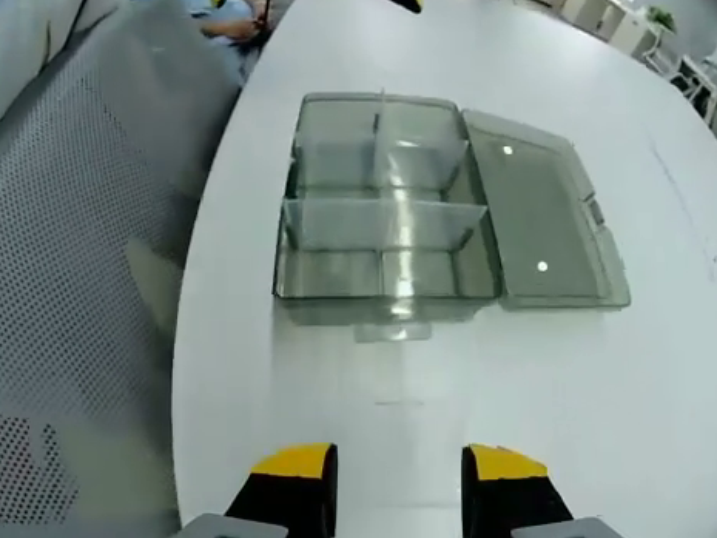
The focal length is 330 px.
Find the distance between pixel [497, 384] and the camera.
1. 17.8 centimeters
2. 26.7 centimeters
3. 11.9 centimeters
4. 39.9 centimeters
1
I'd like the distance from the camera to pixel [147, 447].
1. 14.6 centimeters
2. 32.0 centimeters
3. 70.2 centimeters
1
Estimate how far pixel [147, 447] lies from pixel [293, 339] in the physical scene.
1. 12.0 centimeters
2. 5.8 centimeters
3. 25.0 centimeters
1
I need to know if pixel [293, 339] is closer than 32 centimeters to the camera.
1. No
2. Yes
2
What's the z-distance of pixel [645, 350] from the camera?
1. 10.7 centimeters
2. 6.1 centimeters
3. 18.7 centimeters
3
quick q: pixel [176, 235] under 50 centimeters from the cam?
1. No
2. Yes
2
